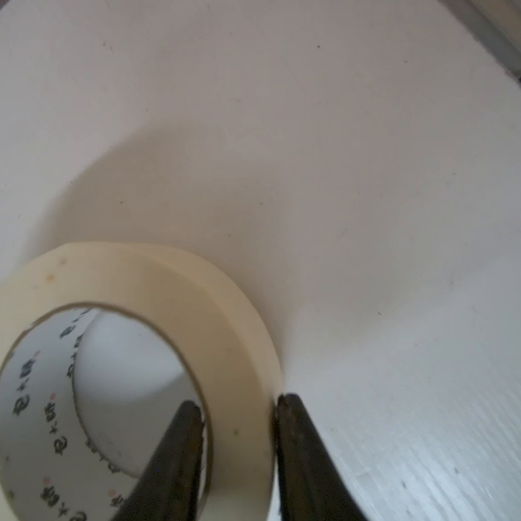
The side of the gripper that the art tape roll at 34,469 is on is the left.
